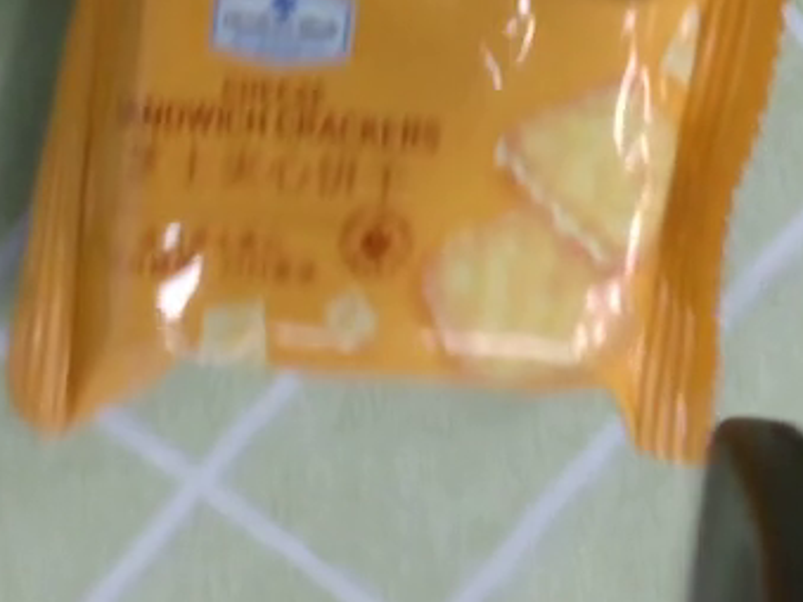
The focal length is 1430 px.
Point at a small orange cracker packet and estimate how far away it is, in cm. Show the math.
Location: (399, 195)
Edge pixels: (50, 124), (739, 182)
Size in the image = √((739 − 50)² + (182 − 124)²) = 691 px
Physical size ≈ 8.4 cm
Distance from the camera = focal length × physical size / size in the image = 1430 × 8.4 / 691 = 17.4 cm
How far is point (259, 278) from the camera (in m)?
0.168
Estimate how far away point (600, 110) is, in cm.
16.6
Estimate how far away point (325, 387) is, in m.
0.199
